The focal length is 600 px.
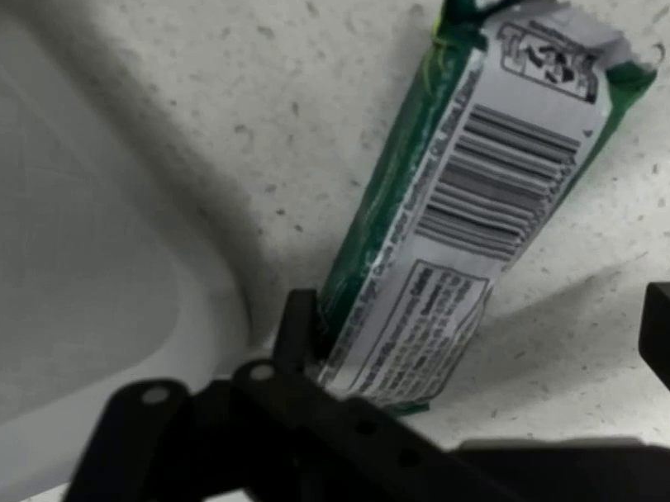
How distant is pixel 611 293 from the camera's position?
0.179m

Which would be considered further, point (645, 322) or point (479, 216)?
point (645, 322)

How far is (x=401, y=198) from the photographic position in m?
0.128

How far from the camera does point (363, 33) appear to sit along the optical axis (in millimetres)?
130

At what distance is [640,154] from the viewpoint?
5.90 inches

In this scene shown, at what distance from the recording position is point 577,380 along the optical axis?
0.202 meters

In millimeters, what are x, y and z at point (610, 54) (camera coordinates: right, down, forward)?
(54, -38, 114)

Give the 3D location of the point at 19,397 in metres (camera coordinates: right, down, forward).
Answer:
(-0.098, 0.046, 0.194)

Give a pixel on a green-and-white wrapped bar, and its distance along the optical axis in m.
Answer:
(472, 197), 0.127 m

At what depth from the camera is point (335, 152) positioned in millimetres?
148

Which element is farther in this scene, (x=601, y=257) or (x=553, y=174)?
(x=601, y=257)

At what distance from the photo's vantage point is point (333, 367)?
0.151 metres

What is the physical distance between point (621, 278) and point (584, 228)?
24mm

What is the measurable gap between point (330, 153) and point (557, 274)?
0.253ft

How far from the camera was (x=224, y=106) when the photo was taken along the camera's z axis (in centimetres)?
14.0

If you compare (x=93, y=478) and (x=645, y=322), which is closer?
(x=93, y=478)

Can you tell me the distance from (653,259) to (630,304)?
17mm

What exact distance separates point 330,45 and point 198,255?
57mm
